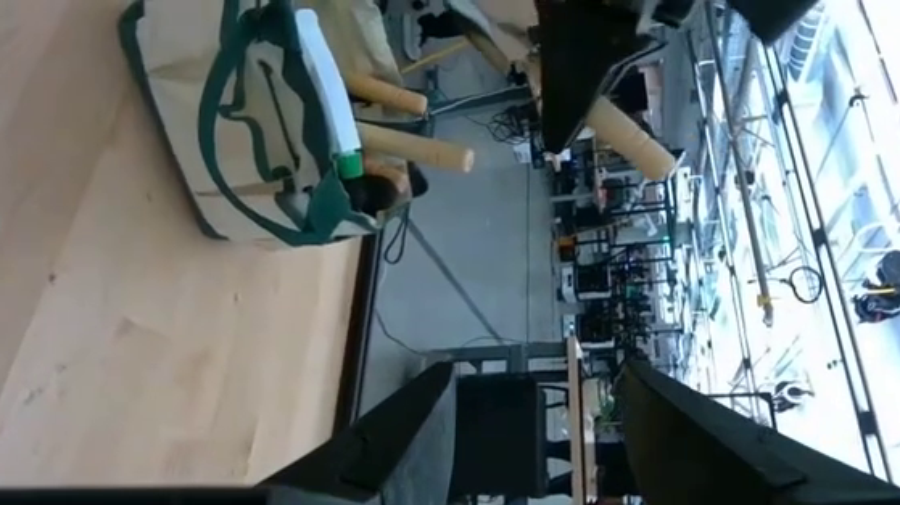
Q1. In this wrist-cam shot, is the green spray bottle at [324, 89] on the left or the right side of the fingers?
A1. left

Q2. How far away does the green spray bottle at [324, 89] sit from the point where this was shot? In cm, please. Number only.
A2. 29.9

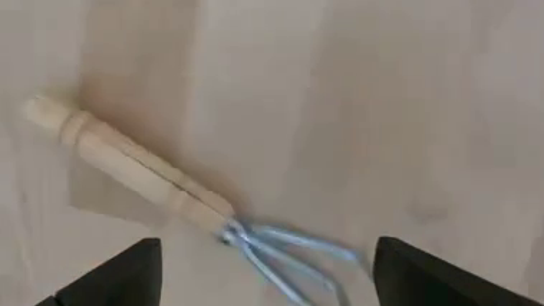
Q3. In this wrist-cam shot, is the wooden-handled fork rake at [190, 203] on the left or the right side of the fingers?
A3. left

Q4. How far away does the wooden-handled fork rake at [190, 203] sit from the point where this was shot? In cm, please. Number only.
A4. 19.3

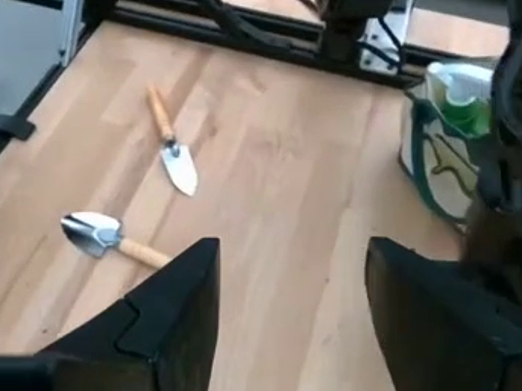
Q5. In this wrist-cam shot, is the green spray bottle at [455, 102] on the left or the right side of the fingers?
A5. right

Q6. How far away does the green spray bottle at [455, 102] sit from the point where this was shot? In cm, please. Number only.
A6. 47.3

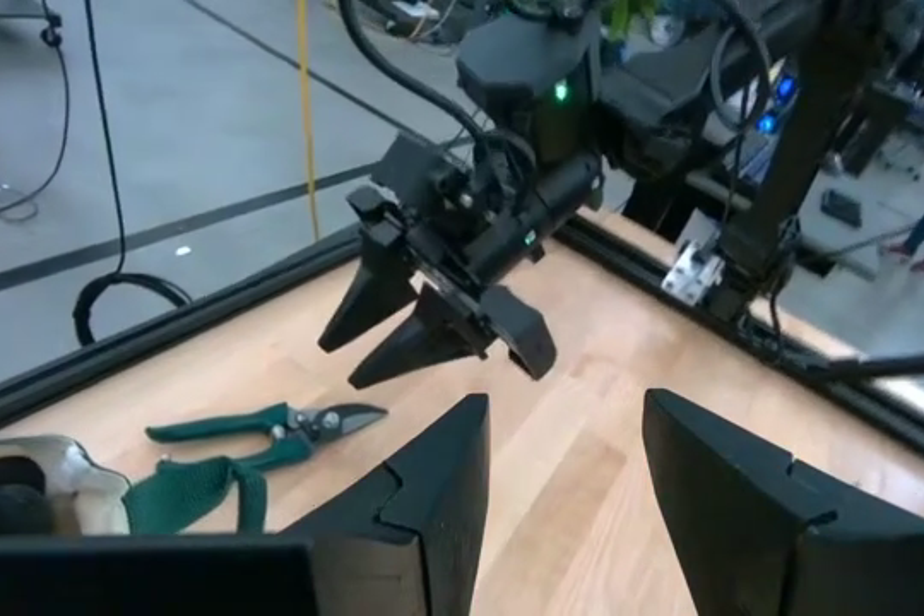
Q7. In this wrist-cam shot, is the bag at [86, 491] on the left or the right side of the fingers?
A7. left

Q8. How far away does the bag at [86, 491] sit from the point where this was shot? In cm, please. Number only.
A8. 21.7

